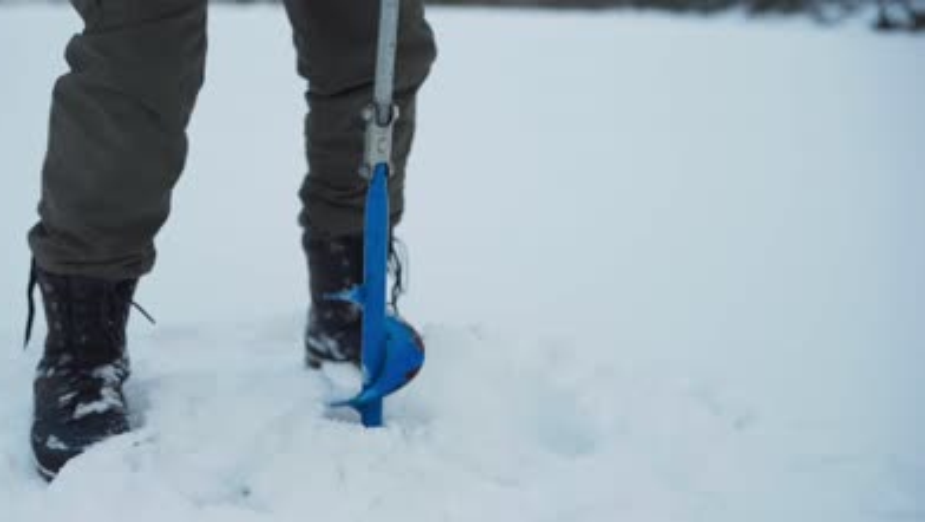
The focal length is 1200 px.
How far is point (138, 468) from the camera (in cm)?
145.8
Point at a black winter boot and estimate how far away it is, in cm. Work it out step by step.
Location: (79, 367)
Opposite edges: (50, 478), (88, 277)
Apparent size = √((88 − 50)² + (478 − 277)²) = 205 px
True size ≈ 26.5 cm
Depth = focal length × true size / apparent size = 1200 × 26.5 / 205 = 155.1 cm
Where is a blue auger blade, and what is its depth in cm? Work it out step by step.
Location: (376, 324)
Opposite edges: (378, 166), (381, 423)
Apparent size = √((381 − 378)² + (423 − 166)²) = 257 px
True size ≈ 33.7 cm
Depth = focal length × true size / apparent size = 1200 × 33.7 / 257 = 157.4 cm
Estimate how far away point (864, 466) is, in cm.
154.5
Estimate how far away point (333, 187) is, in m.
1.728
